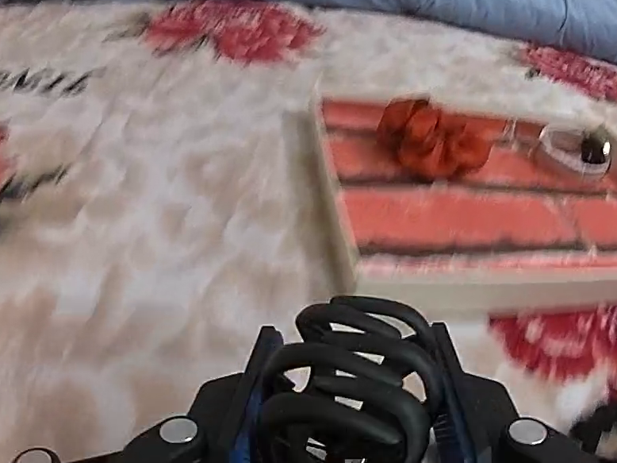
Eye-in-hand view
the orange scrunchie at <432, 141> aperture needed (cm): 9.0
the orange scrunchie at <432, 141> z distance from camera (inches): 15.3
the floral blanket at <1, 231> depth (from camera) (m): 0.265
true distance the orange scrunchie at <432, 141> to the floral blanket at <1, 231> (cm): 33.0
